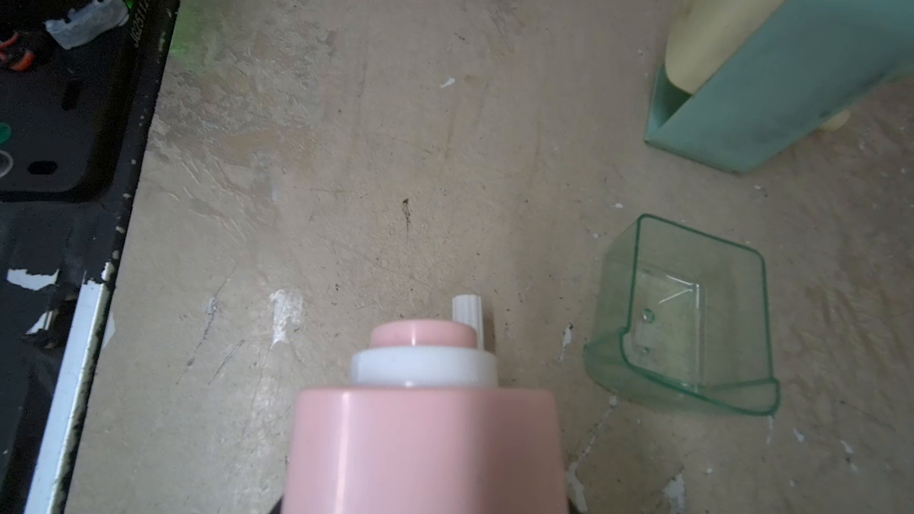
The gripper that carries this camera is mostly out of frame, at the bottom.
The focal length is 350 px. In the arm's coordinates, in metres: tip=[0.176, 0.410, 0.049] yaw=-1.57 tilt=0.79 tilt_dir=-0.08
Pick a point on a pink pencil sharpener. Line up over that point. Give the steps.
Pink pencil sharpener: pixel (423, 465)
Spot straight below the gripper: (419, 491)
Error right in the image ≈ -0.003 m
Error up in the image ≈ 0.011 m
Image right, in the arm's axes = (cos(yaw), sin(yaw)) = (cos(-1.57), sin(-1.57)) = (0.001, -1.000)
Image up, in the arm's axes = (-sin(yaw), cos(yaw)) = (1.000, 0.001)
Move = error right · image right + error up · image up = -0.003 · (0.001, -1.000) + 0.011 · (1.000, 0.001) = (0.011, 0.003) m
Target = tip + move = (0.176, 0.410) + (0.011, 0.003) = (0.187, 0.413) m
Distance to move = √(0.011² + 0.003²) = 0.011 m
Lined up before the move (within 0.02 m)? 0.011 < 0.02, so yes
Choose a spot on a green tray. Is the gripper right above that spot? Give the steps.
Green tray: pixel (691, 323)
Spot straight below the gripper: (419, 491)
Error right in the image ≈ 0.124 m
Error up in the image ≈ 0.056 m
Image right, in the arm's axes = (cos(yaw), sin(yaw)) = (cos(-1.57), sin(-1.57)) = (0.001, -1.000)
Image up, in the arm's axes = (-sin(yaw), cos(yaw)) = (1.000, 0.001)
Move = error right · image right + error up · image up = 0.124 · (0.001, -1.000) + 0.056 · (1.000, 0.001) = (0.056, -0.124) m
Target = tip + move = (0.176, 0.410) + (0.056, -0.124) = (0.232, 0.286) m
Distance to move = √(0.056² + (-0.124)²) = 0.136 m
Lined up (within 0.02 m)? 0.136 ≥ 0.02, so no
